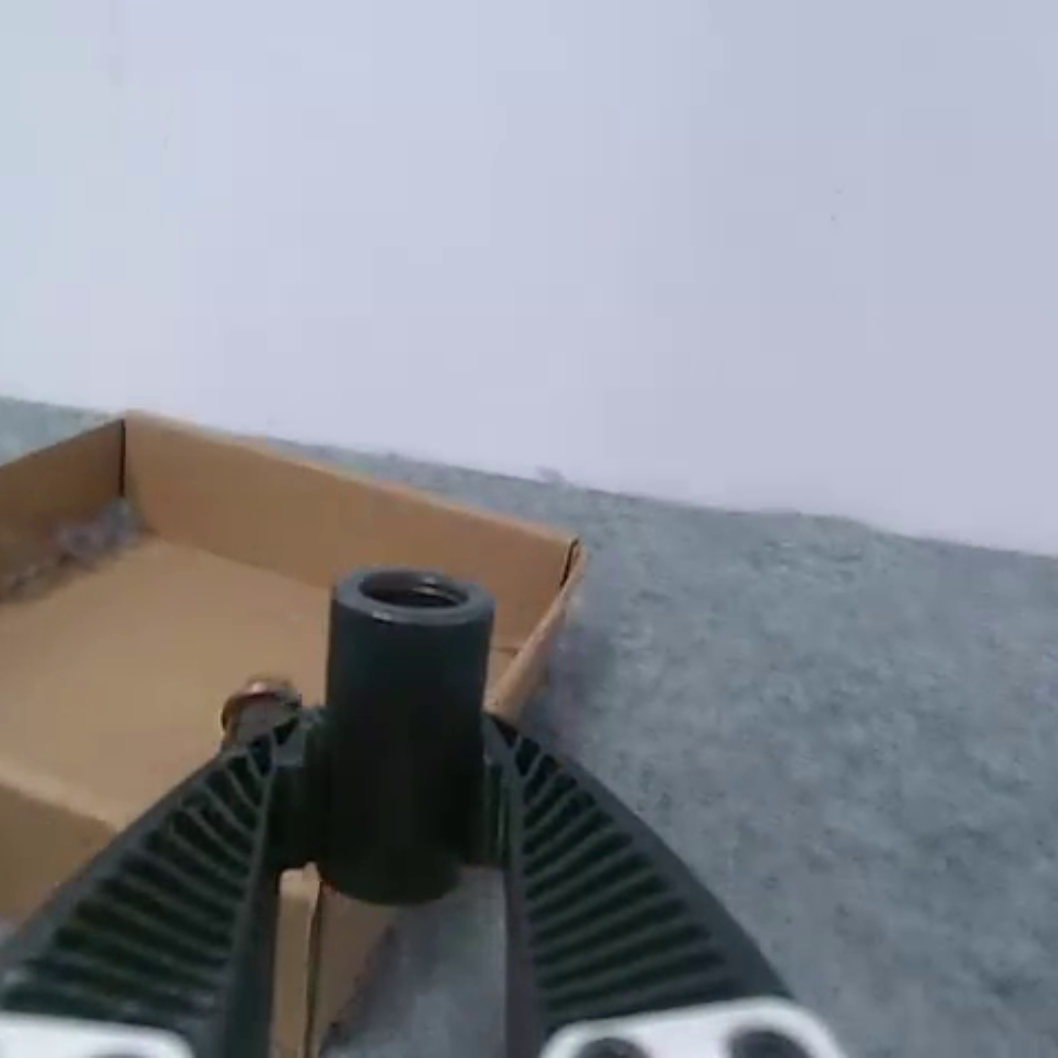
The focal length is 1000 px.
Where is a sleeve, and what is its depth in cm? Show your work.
Location: (406, 717)
Edge pixels: (388, 903), (413, 569)
Apparent size = √((413 - 388)² + (903 - 569)²) = 335 px
True size ≈ 4.0 cm
Distance = focal length · true size / apparent size = 1000 · 4.0 / 335 = 11.9 cm
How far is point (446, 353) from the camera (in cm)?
45.5
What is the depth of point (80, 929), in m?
0.08
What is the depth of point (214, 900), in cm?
9.1
